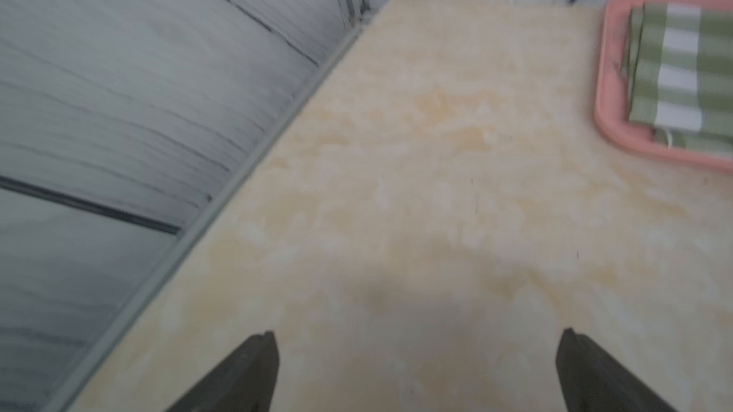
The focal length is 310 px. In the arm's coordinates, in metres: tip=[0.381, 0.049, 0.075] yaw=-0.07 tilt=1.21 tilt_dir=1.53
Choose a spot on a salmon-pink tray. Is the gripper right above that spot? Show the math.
Salmon-pink tray: at (604, 91)
Where the gripper would land: (418, 388)
Offset right in the image: about 0.148 m
Offset up in the image: about 0.174 m
Image right, in the arm's axes = (cos(yaw), sin(yaw)) = (cos(-0.07), sin(-0.07)) = (0.998, -0.070)
Image up, in the arm's axes = (-sin(yaw), cos(yaw)) = (0.070, 0.998)
Move = offset right * image right + offset up * image up = 0.148 * (0.998, -0.070) + 0.174 * (0.070, 0.998) = (0.160, 0.163) m
Goal = tip + move = (0.381, 0.049) + (0.160, 0.163) = (0.541, 0.212) m
Distance to move = sqrt(0.160^2 + 0.163^2) = 0.228 m
Lined up (within 0.02 m)? 0.228 >= 0.02, so no
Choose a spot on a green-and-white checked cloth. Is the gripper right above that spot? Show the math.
Green-and-white checked cloth: at (732, 76)
Where the gripper would land: (418, 388)
Offset right in the image: about 0.235 m
Offset up in the image: about 0.173 m
Image right, in the arm's axes = (cos(yaw), sin(yaw)) = (cos(-0.07), sin(-0.07)) = (0.998, -0.070)
Image up, in the arm's axes = (-sin(yaw), cos(yaw)) = (0.070, 0.998)
Move = offset right * image right + offset up * image up = 0.235 * (0.998, -0.070) + 0.173 * (0.070, 0.998) = (0.247, 0.156) m
Goal = tip + move = (0.381, 0.049) + (0.247, 0.156) = (0.628, 0.205) m
Distance to move = sqrt(0.247^2 + 0.156^2) = 0.292 m
Lined up (within 0.02 m)? 0.292 >= 0.02, so no
